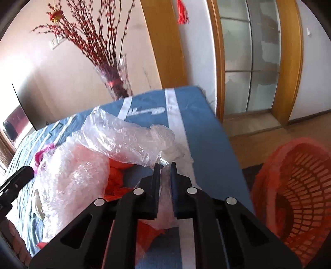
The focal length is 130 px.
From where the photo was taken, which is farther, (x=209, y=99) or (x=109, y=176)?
(x=209, y=99)

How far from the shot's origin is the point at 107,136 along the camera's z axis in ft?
0.43

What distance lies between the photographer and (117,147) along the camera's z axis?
0.416 feet

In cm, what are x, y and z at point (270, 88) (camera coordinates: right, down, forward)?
(121.1, -52.9, 102.5)

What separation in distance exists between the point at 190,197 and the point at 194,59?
768 millimetres

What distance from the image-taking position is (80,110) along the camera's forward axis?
83.9 centimetres

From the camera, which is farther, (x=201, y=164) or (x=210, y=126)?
(x=210, y=126)

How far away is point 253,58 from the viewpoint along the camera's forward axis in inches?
32.65

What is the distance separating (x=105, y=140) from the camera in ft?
0.43

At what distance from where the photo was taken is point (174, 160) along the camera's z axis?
4.47 inches

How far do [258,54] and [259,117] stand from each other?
0.75m

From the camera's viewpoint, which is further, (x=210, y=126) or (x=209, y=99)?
(x=209, y=99)

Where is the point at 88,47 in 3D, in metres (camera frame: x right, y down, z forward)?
(-0.251, -0.283, 0.284)

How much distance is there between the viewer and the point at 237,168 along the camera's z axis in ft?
0.51

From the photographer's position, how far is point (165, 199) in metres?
0.10

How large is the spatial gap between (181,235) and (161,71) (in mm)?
750

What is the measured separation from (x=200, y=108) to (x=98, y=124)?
0.21 meters
